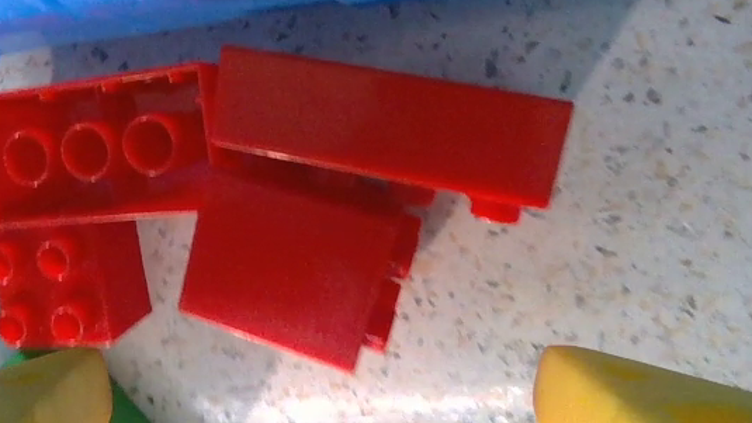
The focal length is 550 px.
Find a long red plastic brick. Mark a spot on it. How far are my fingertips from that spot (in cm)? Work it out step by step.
Where the fingertips would meet: pixel (320, 377), depth ≈ 9.3 cm
Long red plastic brick: pixel (487, 145), depth ≈ 9.5 cm
Ahead = object depth − fingertip depth = 9.5 − 9.3 = 0.2 cm
Right of the fingertips ≈ 2.9 cm
Down from the fingertips ≈ -3.9 cm
Distance = √(ahead² + right² + down²) = √(0.2² + 2.9² + (-3.9)²) = 4.9 cm
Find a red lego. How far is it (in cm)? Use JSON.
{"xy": [72, 287], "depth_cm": 13.2}
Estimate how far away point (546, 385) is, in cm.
9.0
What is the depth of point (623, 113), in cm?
11.8
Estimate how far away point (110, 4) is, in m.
0.084
